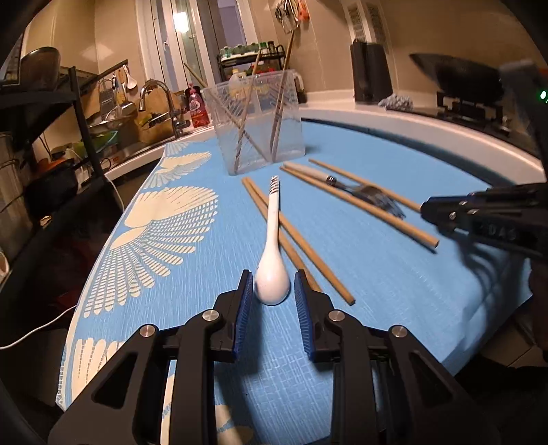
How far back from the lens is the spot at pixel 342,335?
6.8 centimetres
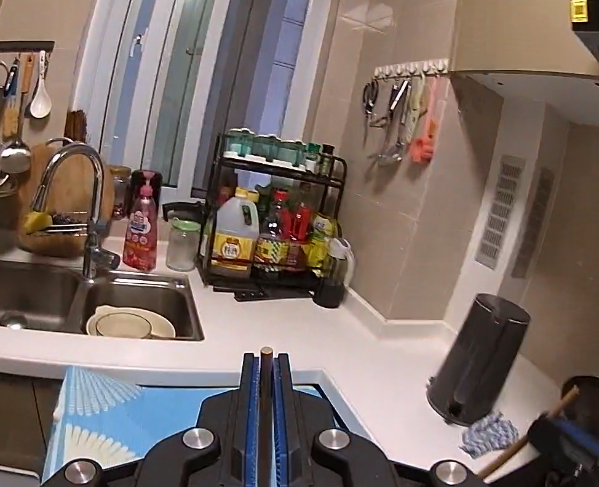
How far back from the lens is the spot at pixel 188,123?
115.7 centimetres
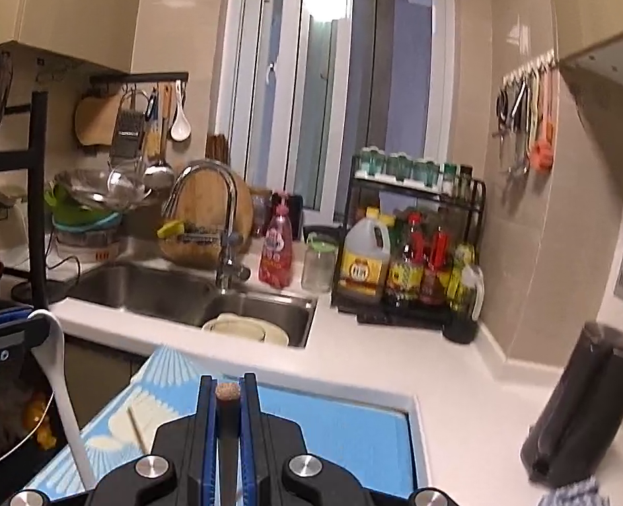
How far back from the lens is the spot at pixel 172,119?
123.7 centimetres
